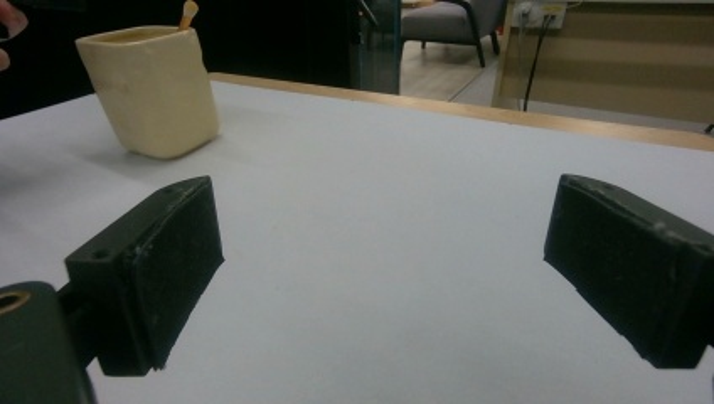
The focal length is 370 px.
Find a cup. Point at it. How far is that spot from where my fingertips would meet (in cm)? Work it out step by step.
Where the fingertips would meet: pixel (385, 223), depth ≈ 11.2 cm
Cup: pixel (142, 61), depth ≈ 30.9 cm
Forward = object depth - fingertip depth = 30.9 - 11.2 = 19.7 cm
Right of the fingertips ≈ -19.1 cm
Down from the fingertips ≈ -12.6 cm
Straight-line distance = √(forward² + right² + down²) = √(19.7² + (-19.1)² + (-12.6)²) = 30.2 cm
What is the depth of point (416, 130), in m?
0.399
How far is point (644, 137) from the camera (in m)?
0.399
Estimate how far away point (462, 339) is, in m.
0.181
